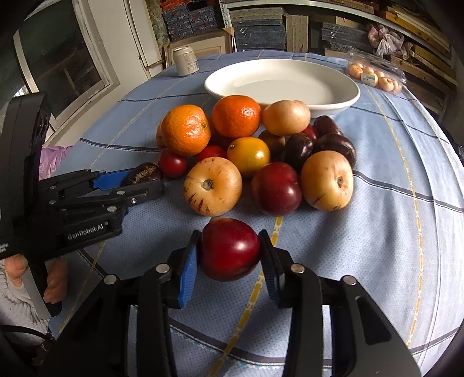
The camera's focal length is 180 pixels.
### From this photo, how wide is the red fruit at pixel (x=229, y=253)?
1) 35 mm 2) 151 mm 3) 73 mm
1) 35 mm

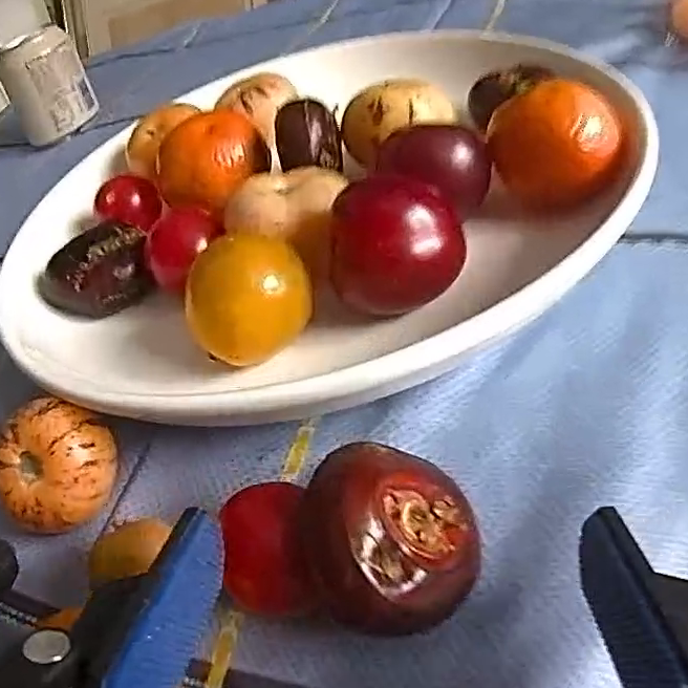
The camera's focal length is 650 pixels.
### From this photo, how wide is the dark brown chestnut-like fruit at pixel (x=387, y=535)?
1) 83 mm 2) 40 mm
2) 40 mm

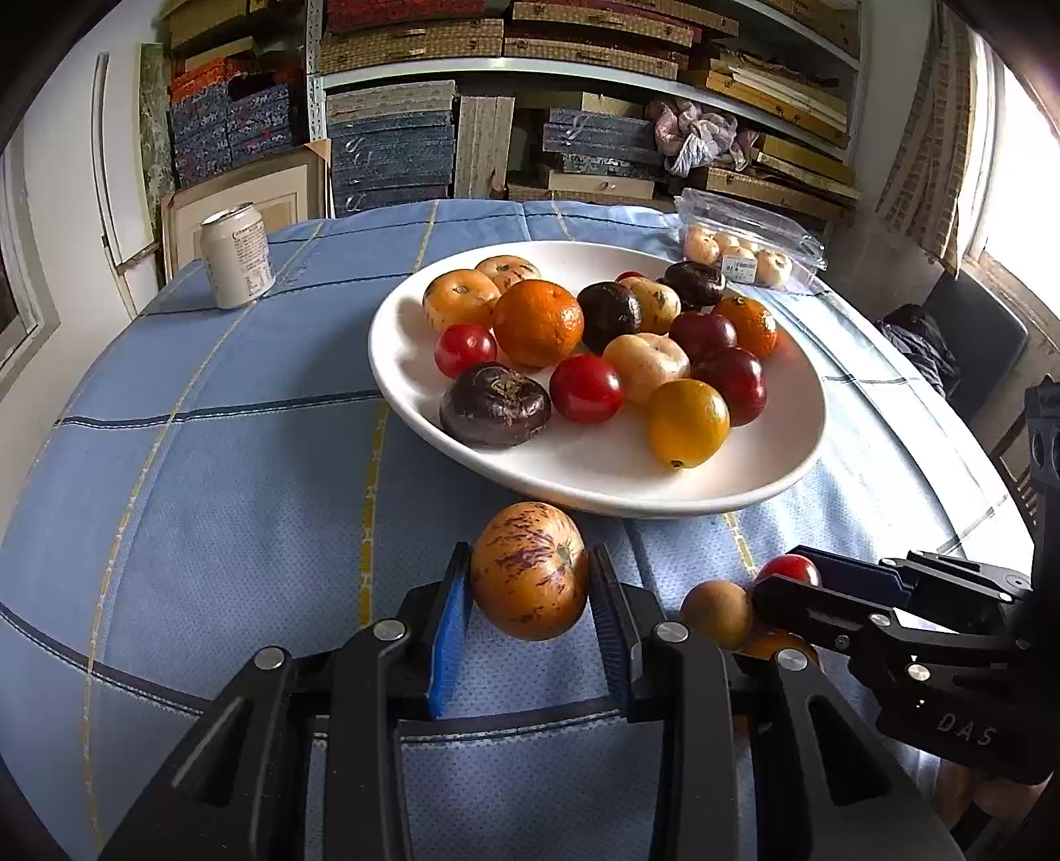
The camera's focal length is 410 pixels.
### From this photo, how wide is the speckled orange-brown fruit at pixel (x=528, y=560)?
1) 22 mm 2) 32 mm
2) 32 mm

